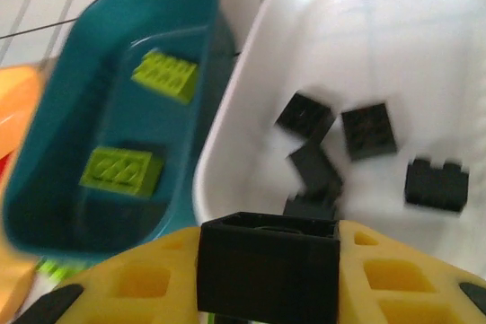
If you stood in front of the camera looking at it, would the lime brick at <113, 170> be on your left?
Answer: no
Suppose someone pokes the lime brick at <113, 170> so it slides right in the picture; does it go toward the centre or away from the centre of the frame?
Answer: toward the centre
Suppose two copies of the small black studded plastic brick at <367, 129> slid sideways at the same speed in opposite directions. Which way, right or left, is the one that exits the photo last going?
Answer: left
